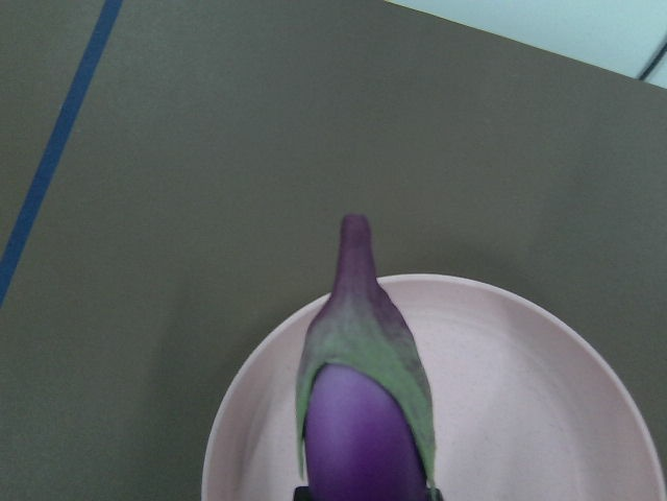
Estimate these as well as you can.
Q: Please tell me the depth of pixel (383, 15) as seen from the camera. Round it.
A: 26 centimeters
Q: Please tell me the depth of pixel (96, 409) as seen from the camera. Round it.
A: 26 centimeters
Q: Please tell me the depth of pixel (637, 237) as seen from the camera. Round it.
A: 24 centimeters
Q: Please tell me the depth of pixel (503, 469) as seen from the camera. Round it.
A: 23 centimeters
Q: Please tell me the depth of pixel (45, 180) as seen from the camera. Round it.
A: 27 centimeters
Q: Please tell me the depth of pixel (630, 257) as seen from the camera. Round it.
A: 24 centimeters
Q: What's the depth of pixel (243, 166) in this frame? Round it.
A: 26 centimeters
